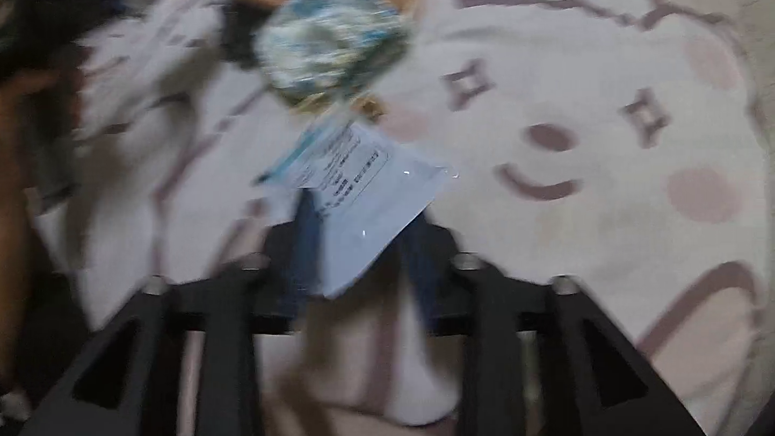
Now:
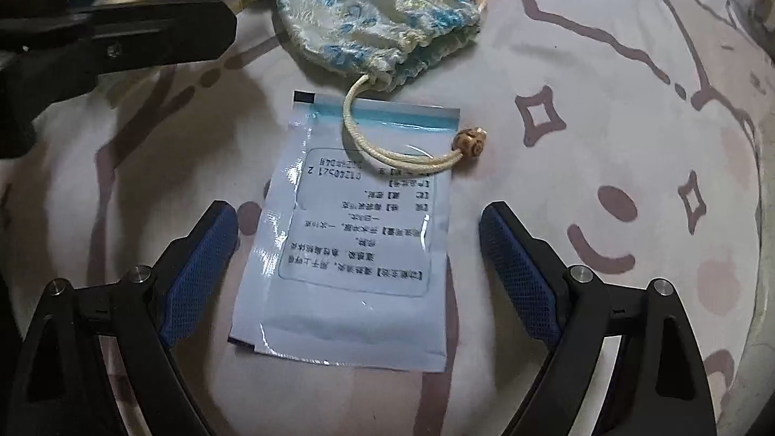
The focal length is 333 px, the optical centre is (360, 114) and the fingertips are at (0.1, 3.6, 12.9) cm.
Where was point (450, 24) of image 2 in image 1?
[379, 37]
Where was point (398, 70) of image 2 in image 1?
[346, 83]
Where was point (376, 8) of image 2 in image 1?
[325, 42]
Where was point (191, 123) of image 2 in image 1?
[213, 160]
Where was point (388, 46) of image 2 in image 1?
[332, 68]
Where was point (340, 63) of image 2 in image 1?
[303, 90]
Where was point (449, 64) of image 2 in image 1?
[391, 66]
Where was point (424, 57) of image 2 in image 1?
[368, 67]
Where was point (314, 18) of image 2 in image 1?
[283, 63]
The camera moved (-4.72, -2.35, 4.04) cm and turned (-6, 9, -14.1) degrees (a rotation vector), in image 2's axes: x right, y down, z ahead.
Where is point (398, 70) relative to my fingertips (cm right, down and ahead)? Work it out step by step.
In image 1: (346, 83)
Lens distortion: small
With the camera's turn undone = (346, 83) rotated by (6, -9, 14.1) degrees = (305, 38)
Parallax in x = 305 − 398 = -93 px
Pixels from centre = 305 − 360 = -55 px
Depth = (focal length × move right − pixels from centre × move ahead) ÷ parallax = (333 × (-4.72) − (-55) × 4.04) ÷ (-93) = (-1571.76 − (-222.2)) ÷ (-93) = -1349.56 ÷ (-93) = 14.5 cm
Right of the camera = (x − centre x) × depth ÷ focal length = (398 − 360) × 14.5 ÷ 333 = 1.7 cm
Down from the camera = (y − centre y) × depth ÷ focal length = (70 − 114) × 14.5 ÷ 333 = -1.9 cm
From the fingertips = (right, down, depth) − fingertips = (1.7, -1.9, 14.5) − (0.1, 3.6, 12.9) = (1.6, -5.5, 1.6) cm
Is that point where the fingertips would close? no
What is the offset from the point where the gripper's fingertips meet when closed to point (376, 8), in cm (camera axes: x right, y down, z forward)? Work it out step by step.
In image 1: (325, 42)
Lens distortion: small
With the camera's turn undone = (325, 42) rotated by (6, -9, 14.1) degrees = (294, -11)
Parallax in x = 294 − 376 = -82 px
Pixels from centre = 294 − 360 = -66 px
Depth = (focal length × move right − pixels from centre × move ahead) ÷ parallax = (333 × (-4.72) − (-66) × 4.04) ÷ (-82) = (-1571.76 − (-266.64)) ÷ (-82) = -1305.12 ÷ (-82) = 15.9 cm
Right of the camera ≈ 0.8 cm
Down from the camera ≈ -5.3 cm
From the fingertips = (right, down, depth) − fingertips = (0.8, -5.3, 15.9) − (0.1, 3.6, 12.9) = (0.7, -8.9, 3.0) cm
Is that point where the fingertips would close? no
